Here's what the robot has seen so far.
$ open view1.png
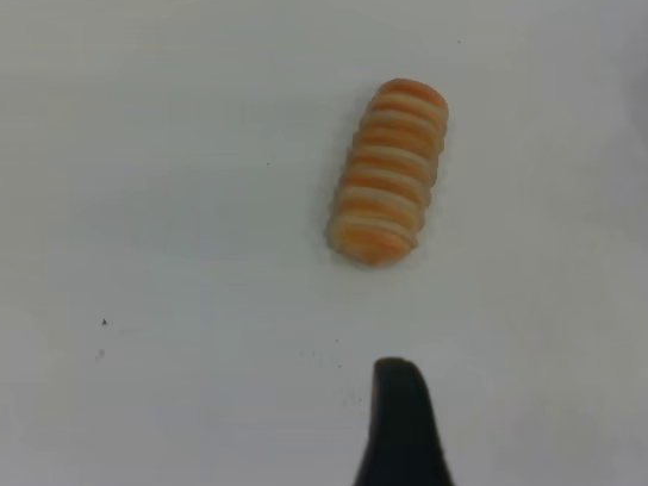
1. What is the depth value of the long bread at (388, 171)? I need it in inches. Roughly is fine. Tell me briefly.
Somewhere near 20 inches.
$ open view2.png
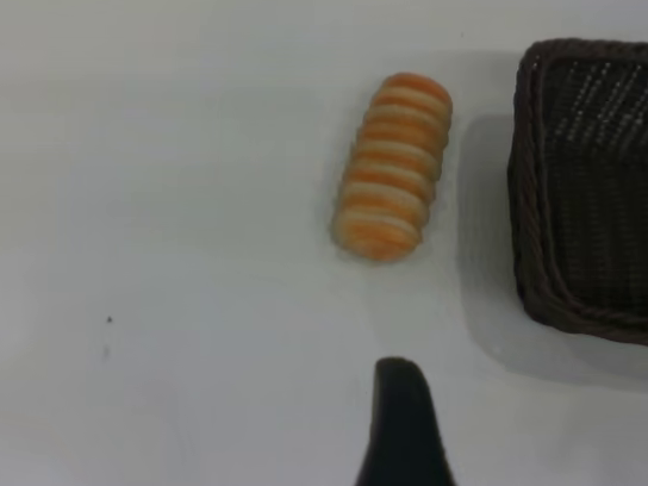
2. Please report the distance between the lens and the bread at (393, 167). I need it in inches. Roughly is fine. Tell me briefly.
Depth: 20 inches.
